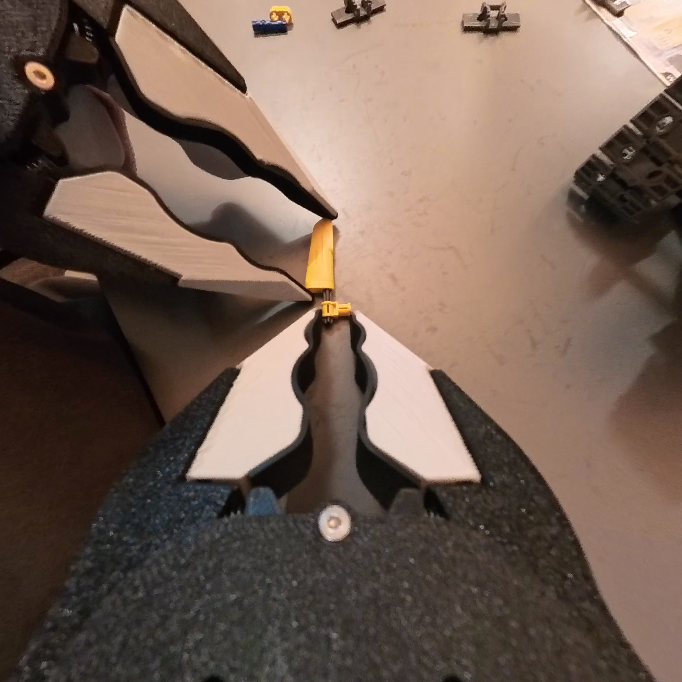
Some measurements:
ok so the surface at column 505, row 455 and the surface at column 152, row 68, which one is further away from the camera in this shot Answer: The more distant is the surface at column 152, row 68.
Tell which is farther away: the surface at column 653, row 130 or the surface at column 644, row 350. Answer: The surface at column 644, row 350 is further away.
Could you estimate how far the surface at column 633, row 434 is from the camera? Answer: 139 millimeters.
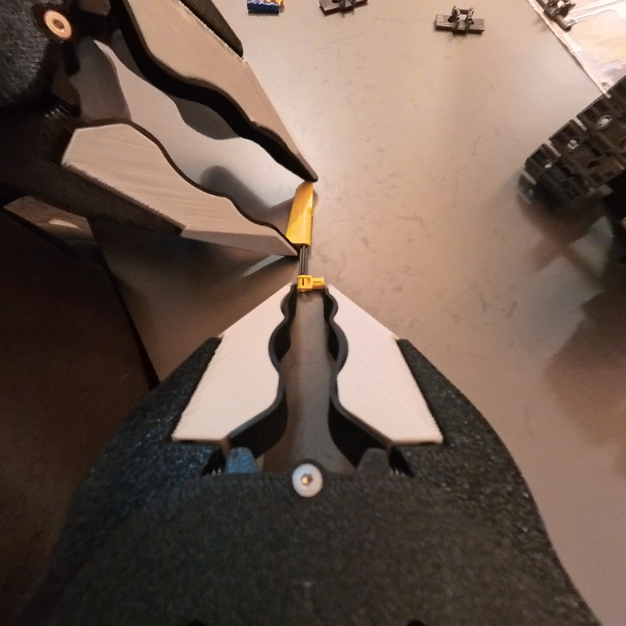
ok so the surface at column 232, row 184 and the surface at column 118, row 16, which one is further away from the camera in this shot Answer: The more distant is the surface at column 232, row 184.
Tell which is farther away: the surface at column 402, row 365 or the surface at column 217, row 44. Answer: The surface at column 217, row 44 is further away.
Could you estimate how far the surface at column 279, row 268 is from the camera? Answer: 158 millimeters.
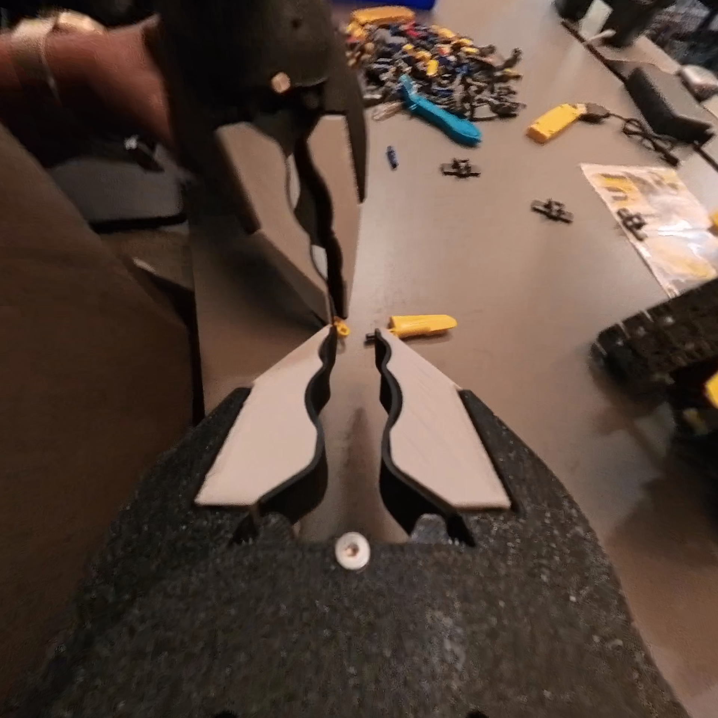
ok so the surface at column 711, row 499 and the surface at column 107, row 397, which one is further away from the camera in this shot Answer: The more distant is the surface at column 711, row 499.
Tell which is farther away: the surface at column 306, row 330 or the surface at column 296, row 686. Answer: The surface at column 306, row 330 is further away.
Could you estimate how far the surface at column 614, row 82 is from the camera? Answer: 425 millimeters.
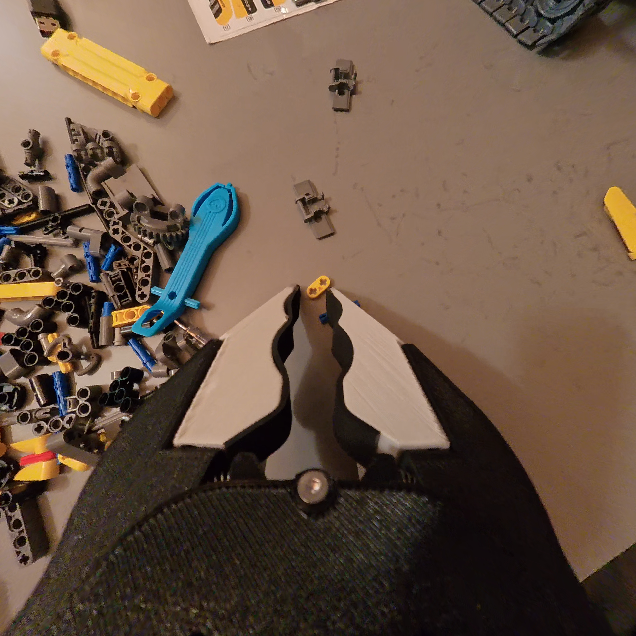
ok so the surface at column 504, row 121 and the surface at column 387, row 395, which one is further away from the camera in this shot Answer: The more distant is the surface at column 504, row 121.
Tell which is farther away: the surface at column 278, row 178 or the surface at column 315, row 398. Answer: The surface at column 278, row 178 is further away.
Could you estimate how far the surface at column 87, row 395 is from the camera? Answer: 142 millimeters.
